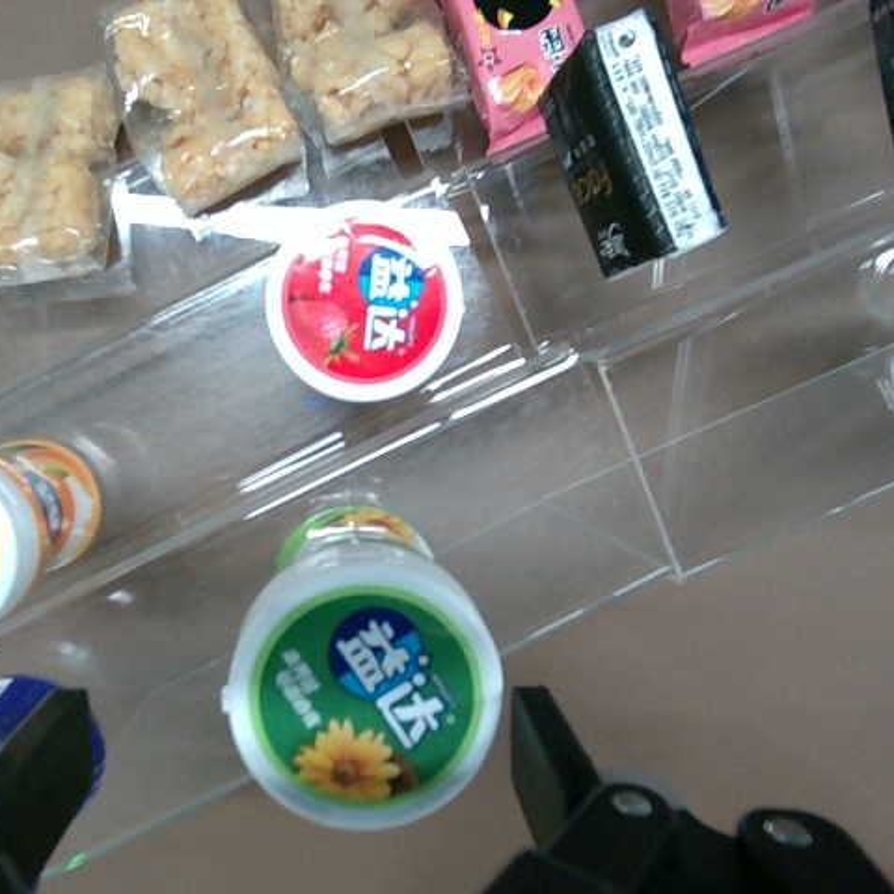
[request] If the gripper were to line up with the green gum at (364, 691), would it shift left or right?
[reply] right
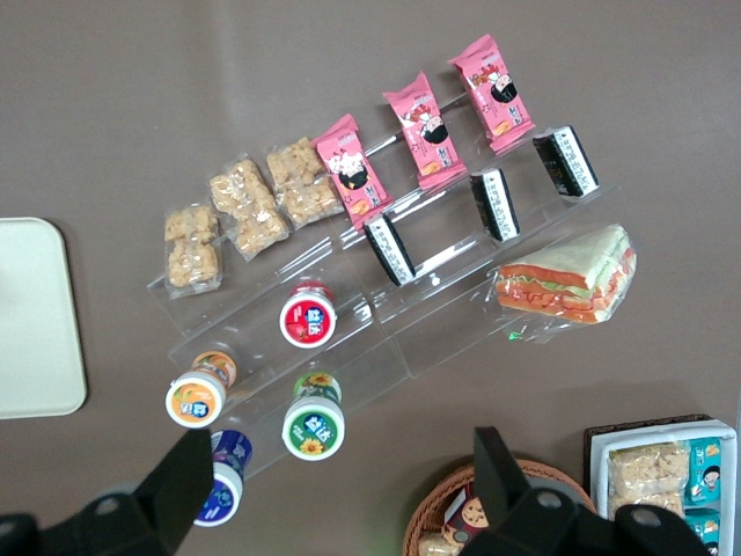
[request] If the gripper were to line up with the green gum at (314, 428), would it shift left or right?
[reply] left
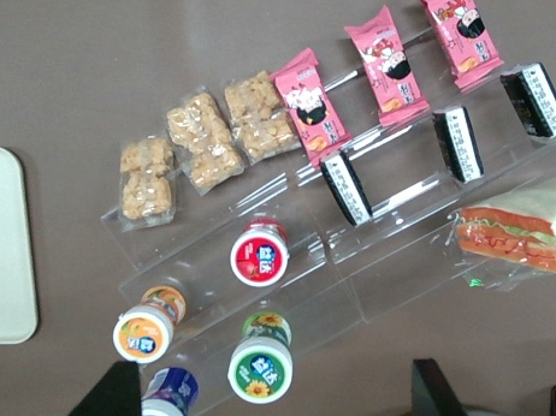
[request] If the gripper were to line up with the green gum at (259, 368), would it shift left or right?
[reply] left
